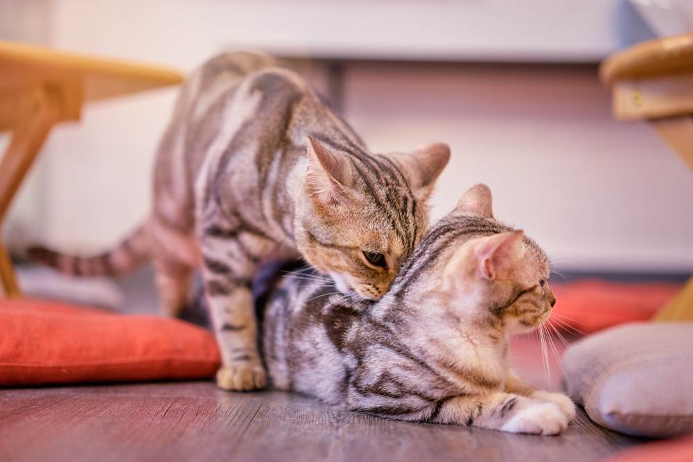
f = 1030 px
Query: How much distance separates the camera from the standing tabby cat at column 269, row 199?
Result: About 1.000 m
